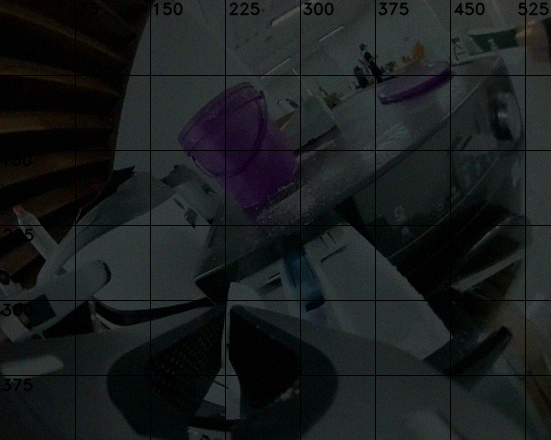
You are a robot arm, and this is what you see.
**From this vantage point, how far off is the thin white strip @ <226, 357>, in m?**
~0.092 metres

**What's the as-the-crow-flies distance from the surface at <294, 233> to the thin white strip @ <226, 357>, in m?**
~0.122 metres

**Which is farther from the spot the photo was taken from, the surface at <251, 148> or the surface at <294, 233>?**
the surface at <251, 148>

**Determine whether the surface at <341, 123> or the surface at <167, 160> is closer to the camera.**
the surface at <341, 123>

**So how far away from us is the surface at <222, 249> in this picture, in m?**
~0.234 metres

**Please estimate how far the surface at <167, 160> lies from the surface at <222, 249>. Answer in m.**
~1.470 metres

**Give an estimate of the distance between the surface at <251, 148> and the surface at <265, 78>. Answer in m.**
~5.095 metres

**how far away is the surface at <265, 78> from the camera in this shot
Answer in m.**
~4.058 metres

